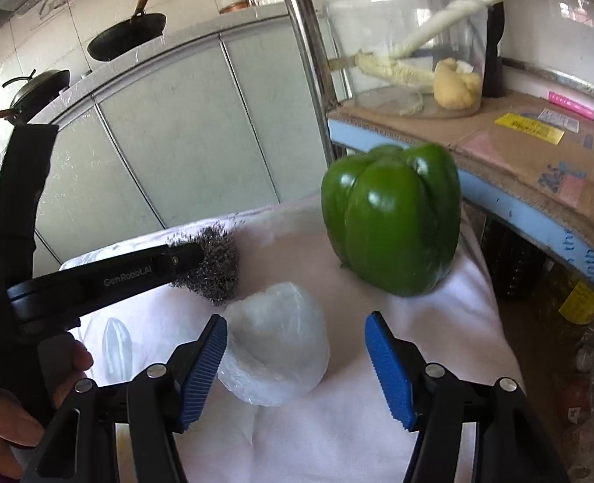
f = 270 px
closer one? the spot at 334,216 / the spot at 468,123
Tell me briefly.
The spot at 334,216, it seems.
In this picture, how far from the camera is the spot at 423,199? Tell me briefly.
Depth: 116 millimeters.
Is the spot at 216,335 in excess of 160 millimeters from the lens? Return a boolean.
False
